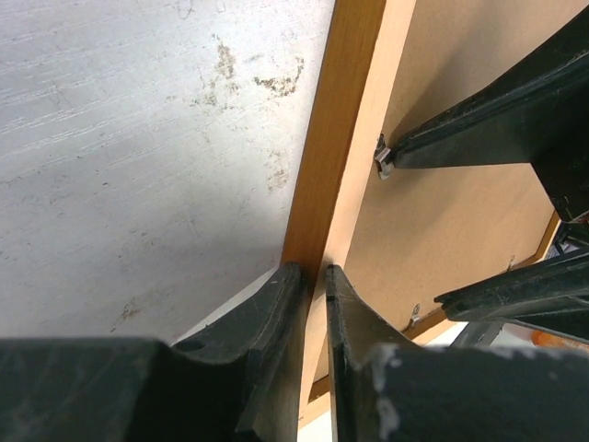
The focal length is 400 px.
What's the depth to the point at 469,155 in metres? 0.162 m
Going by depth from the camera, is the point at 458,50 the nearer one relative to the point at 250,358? nope
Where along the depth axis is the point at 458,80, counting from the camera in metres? 0.175 m
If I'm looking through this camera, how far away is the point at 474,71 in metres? 0.182 m
